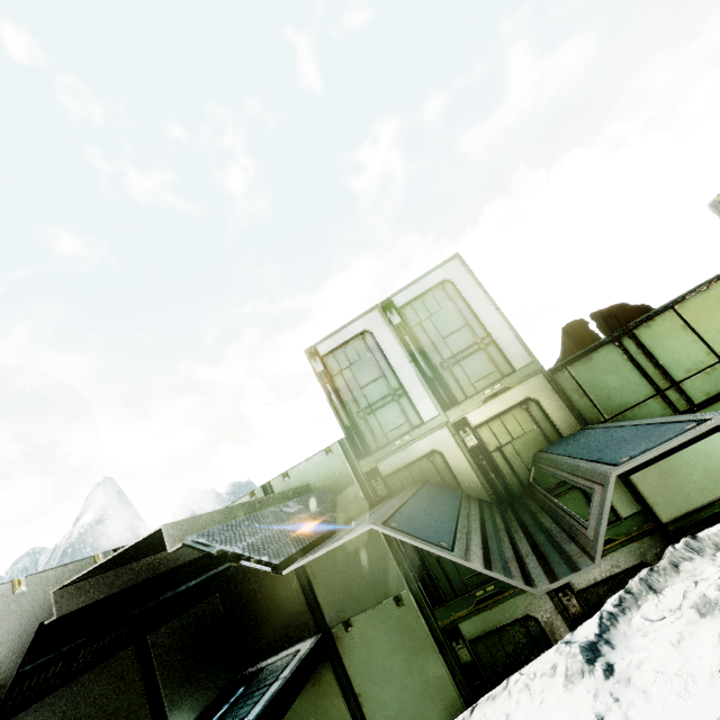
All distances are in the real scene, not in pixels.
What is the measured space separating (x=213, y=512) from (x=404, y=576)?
11.5 feet

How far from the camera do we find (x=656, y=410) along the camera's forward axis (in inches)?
209

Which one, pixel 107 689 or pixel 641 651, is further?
pixel 107 689

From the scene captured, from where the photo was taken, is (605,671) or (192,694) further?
(192,694)

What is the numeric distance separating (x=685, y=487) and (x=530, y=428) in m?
2.07

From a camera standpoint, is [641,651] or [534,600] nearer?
[641,651]

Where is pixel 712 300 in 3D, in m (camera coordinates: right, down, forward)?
(5.27, -0.88, 5.38)

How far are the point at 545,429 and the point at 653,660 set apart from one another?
289cm

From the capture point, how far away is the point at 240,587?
6754 millimetres

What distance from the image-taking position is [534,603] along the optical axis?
538cm

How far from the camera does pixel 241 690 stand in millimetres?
5465

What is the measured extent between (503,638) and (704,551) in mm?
2967

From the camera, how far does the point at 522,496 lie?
5582mm

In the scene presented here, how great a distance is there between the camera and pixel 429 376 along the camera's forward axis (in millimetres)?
6582

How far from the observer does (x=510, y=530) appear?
419 cm

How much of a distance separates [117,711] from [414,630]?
413 cm

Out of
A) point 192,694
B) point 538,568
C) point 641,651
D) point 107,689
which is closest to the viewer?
point 538,568

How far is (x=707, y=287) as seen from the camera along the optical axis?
5438 mm

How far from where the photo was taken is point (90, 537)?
222 ft

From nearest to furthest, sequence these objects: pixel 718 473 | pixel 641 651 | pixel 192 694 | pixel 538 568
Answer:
pixel 538 568
pixel 641 651
pixel 718 473
pixel 192 694

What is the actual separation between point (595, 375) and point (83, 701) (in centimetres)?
812

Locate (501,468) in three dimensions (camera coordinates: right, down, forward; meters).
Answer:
(2.32, 1.78, 5.91)

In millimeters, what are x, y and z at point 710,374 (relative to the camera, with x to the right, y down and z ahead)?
(5069, 203, 5207)
